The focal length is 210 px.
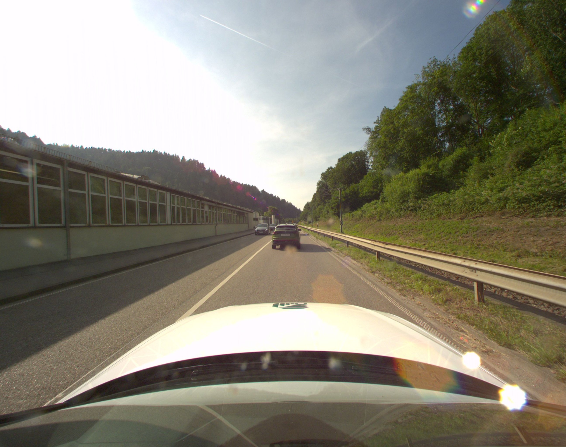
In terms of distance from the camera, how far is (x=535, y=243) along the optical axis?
989cm

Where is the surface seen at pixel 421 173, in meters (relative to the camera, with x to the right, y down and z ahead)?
(16.34, -5.82, 25.66)

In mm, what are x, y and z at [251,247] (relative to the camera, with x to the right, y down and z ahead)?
(-2307, 1619, 13552)

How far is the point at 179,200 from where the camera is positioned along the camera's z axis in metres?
17.5

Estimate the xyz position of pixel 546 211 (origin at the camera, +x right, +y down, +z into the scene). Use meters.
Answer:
(14.76, -0.60, 12.04)

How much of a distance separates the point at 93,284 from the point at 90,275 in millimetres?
842

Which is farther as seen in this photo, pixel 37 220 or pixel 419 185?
pixel 419 185

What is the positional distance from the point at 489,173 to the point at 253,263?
26.0 metres

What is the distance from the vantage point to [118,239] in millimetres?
11188

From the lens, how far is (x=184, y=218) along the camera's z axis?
1834cm

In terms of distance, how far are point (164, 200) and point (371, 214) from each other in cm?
3241

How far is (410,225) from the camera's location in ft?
71.7

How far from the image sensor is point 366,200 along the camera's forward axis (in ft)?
192

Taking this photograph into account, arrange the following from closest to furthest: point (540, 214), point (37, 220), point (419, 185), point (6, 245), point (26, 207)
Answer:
1. point (6, 245)
2. point (37, 220)
3. point (26, 207)
4. point (540, 214)
5. point (419, 185)

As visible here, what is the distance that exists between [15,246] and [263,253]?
346 inches

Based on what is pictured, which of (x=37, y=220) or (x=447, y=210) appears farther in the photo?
(x=447, y=210)

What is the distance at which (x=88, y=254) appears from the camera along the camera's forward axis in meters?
9.53

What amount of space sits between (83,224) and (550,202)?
77.9 feet

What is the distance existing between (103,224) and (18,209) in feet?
8.72

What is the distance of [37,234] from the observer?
763cm

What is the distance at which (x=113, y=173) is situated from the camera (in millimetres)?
10763

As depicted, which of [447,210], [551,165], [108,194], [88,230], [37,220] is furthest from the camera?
[447,210]

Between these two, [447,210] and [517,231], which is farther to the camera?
[447,210]
